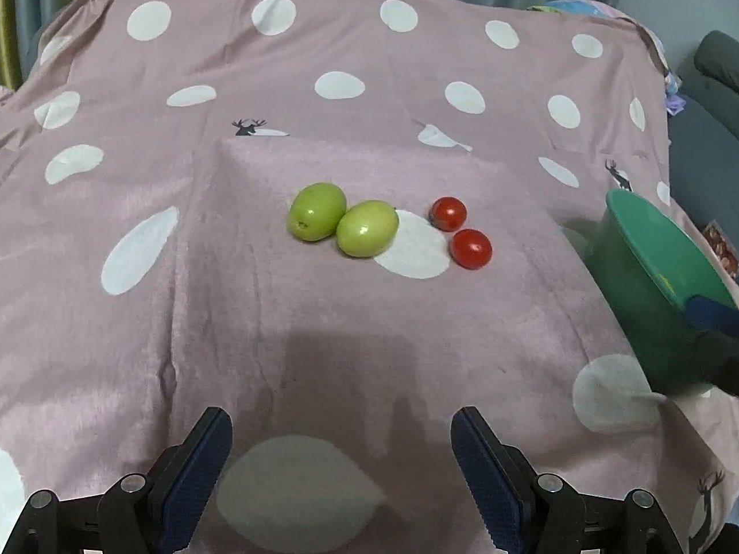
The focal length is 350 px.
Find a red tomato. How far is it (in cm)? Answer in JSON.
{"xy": [468, 247], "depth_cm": 23.5}
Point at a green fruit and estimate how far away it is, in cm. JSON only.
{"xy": [367, 229], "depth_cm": 21.7}
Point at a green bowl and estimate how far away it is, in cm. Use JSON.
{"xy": [644, 263], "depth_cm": 16.7}
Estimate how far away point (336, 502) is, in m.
0.135
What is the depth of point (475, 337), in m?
0.210
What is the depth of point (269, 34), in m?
0.390
